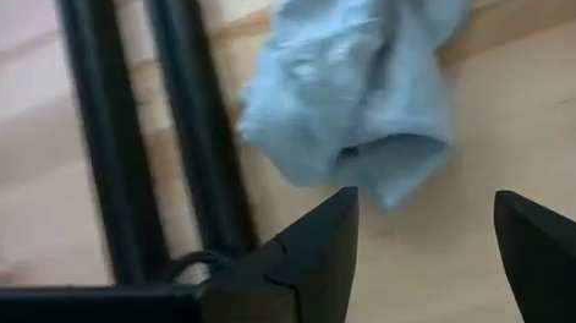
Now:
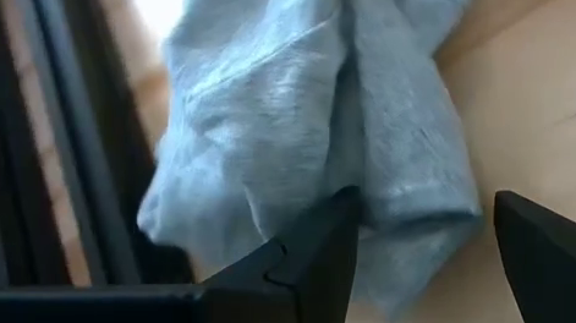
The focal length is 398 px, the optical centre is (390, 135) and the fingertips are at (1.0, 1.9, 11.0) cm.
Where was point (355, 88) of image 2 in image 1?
[385, 62]
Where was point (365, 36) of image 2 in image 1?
[396, 32]
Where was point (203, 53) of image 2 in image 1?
[294, 22]
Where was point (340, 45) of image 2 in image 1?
[380, 35]
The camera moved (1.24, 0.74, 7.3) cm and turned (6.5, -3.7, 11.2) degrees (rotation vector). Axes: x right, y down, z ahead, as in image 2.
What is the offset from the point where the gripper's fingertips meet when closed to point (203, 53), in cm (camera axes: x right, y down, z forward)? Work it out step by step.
In image 1: (294, 22)
Lens distortion: small
With the camera's turn undone = (294, 22) rotated by (-6.5, 3.7, -11.2) degrees = (308, 88)
Disparity in x = 308 - 203 = 105 px
Pixels from centre = 308 - 390 = -82 px
Depth = (focal length × move right - pixels from centre × move ahead) / disparity = (398 × 1.24 - (-82) × 7.3) / 105 = (493.52 - (-598.6)) / 105 = 1092.12 / 105 = 10.4 cm
Right of the camera = (x - centre x) × depth / focal length = (203 - 390) × 10.4 / 398 = -4.9 cm
Down from the camera = (y - centre y) × depth / focal length = (53 - 135) × 10.4 / 398 = -2.1 cm
From the fingertips = (right, down, depth) - fingertips = (-4.9, -2.1, 10.4) - (1.0, 1.9, 11.0) = (-5.9, -4.0, -0.6) cm
If I closed now, would that point be between the fingertips? no
